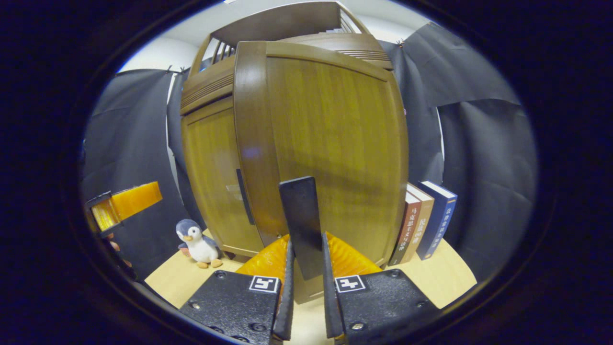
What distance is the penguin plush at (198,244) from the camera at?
41.4 centimeters

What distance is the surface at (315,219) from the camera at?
13.4 centimeters

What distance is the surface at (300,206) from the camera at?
12.8 centimeters

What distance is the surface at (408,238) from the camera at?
34.6 centimeters

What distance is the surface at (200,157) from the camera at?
33.0 centimeters

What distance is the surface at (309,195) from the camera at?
13.0 centimeters

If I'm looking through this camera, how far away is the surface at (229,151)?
31.5 centimeters

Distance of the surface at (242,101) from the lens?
12.5 centimeters

